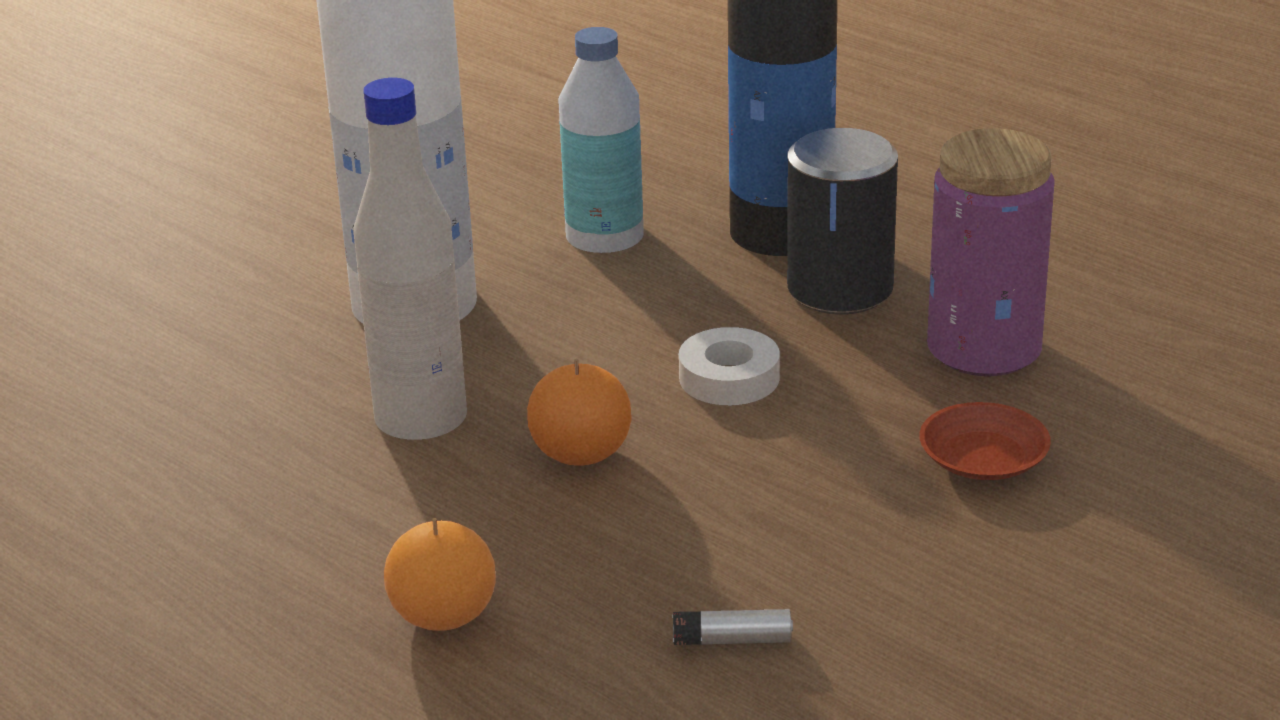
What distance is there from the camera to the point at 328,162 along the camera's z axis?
5.771ft

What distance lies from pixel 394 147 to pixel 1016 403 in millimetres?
431

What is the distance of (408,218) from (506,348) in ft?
0.62

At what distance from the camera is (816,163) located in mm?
1491

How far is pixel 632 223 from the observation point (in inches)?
63.76

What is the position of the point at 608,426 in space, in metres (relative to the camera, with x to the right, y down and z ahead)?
(-0.019, 0.041, 1.362)

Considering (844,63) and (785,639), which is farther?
(844,63)

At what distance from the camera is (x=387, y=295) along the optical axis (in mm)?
1368

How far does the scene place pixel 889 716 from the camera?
118.6 cm

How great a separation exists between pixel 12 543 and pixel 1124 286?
2.505 feet

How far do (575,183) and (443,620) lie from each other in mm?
459

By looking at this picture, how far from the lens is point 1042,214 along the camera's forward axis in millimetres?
1409

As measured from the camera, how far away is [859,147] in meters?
1.51

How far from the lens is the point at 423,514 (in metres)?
1.35

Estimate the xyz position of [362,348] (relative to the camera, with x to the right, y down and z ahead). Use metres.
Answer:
(-0.188, -0.008, 1.519)

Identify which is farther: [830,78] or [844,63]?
[844,63]

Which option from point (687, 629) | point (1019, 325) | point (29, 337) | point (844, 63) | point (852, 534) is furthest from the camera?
point (844, 63)
